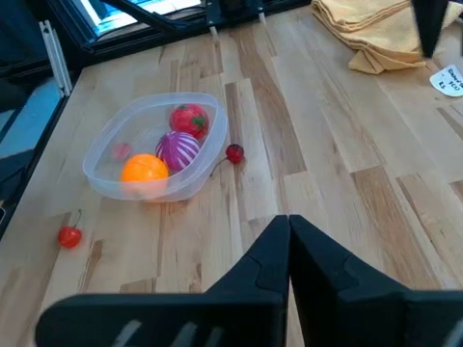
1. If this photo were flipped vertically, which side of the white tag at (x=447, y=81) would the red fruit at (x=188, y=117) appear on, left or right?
left
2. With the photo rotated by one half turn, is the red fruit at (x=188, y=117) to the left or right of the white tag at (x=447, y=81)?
right
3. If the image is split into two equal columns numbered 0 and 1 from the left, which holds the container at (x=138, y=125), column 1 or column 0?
column 0
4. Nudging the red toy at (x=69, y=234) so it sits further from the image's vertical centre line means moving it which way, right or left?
left
